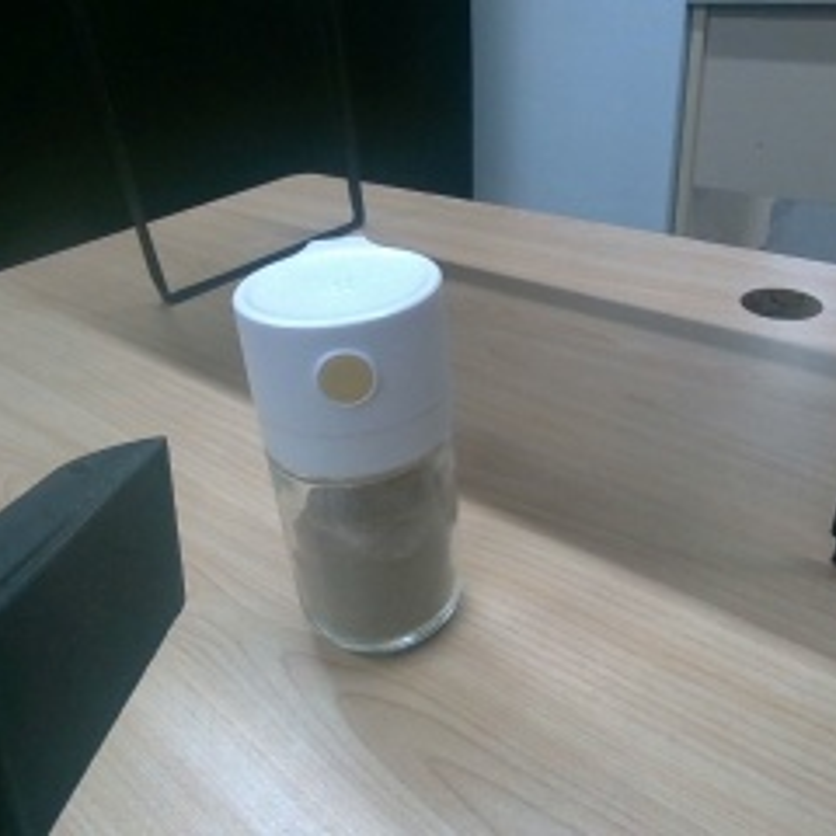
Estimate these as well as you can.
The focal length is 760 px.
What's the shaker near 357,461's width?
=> ~67 millimeters
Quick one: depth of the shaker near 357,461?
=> ~265 millimeters
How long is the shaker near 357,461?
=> ~168 millimeters
